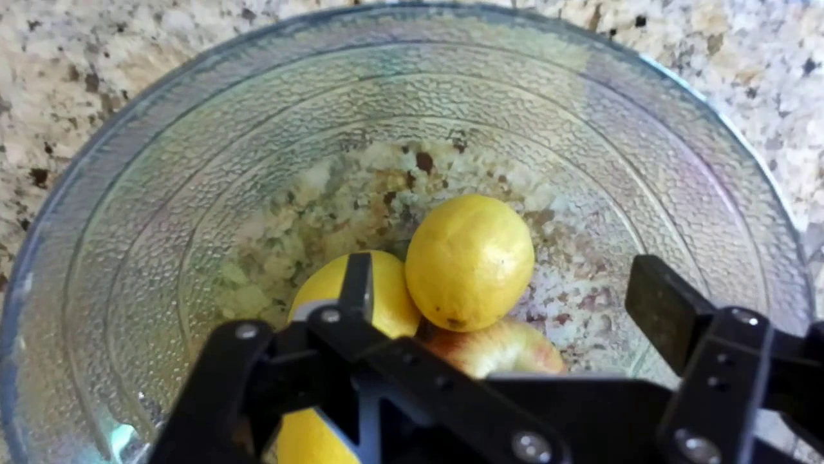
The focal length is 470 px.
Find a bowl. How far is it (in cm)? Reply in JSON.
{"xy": [230, 142], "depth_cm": 17.8}
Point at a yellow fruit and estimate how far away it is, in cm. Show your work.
Position in the image: (470, 255)
Endpoints: (424, 316), (512, 210)
Size in the image = sqrt((512 - 424)^2 + (316 - 210)^2) = 138 px
Physical size ≈ 6.0 cm
Distance from the camera = focal length * physical size / size in the image = 470 * 6.0 / 138 = 20.4 cm
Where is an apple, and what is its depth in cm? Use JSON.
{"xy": [507, 347], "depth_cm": 21.4}
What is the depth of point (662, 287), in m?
0.139
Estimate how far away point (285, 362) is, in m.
0.110
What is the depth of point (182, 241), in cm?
20.1
